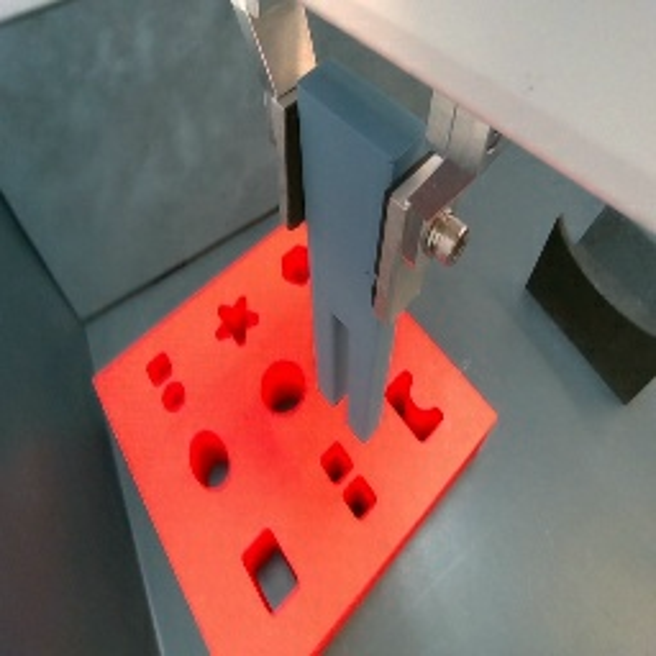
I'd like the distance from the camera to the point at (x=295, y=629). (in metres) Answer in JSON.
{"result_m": 0.247}
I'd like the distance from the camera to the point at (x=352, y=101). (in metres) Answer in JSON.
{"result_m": 0.119}
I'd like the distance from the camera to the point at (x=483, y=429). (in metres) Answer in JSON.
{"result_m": 0.297}
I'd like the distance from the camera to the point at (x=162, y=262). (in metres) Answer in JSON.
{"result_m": 0.430}
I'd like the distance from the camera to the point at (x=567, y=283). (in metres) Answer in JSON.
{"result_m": 0.365}
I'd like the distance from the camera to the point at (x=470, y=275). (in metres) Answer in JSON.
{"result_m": 0.420}
